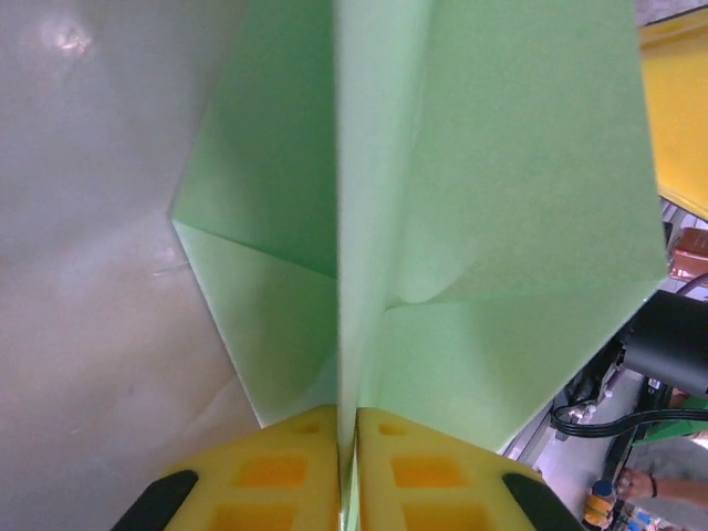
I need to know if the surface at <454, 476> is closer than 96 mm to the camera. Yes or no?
Yes
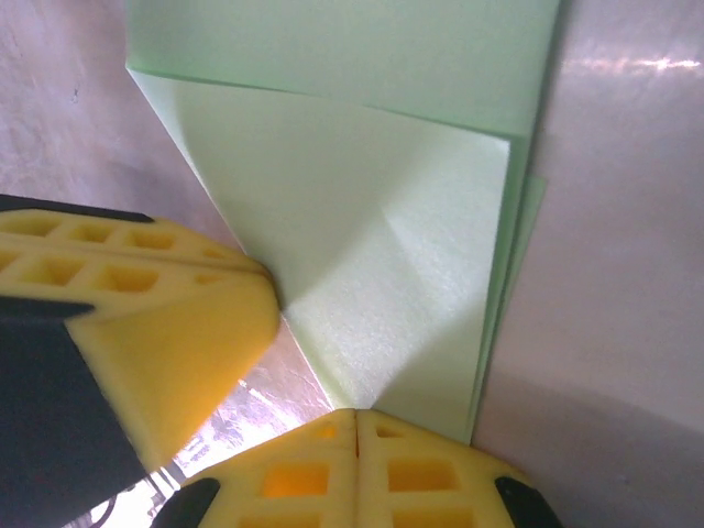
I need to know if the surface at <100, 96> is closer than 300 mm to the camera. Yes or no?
Yes
